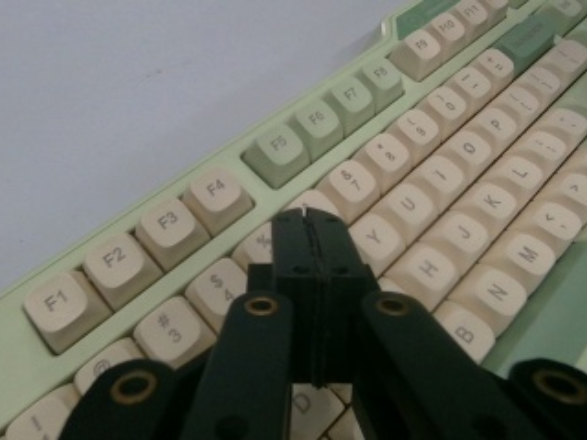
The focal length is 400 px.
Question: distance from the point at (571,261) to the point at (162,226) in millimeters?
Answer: 134 mm.

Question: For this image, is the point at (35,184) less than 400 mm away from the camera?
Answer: Yes.

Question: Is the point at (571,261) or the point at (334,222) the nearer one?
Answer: The point at (334,222).

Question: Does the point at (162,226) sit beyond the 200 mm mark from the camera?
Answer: No.

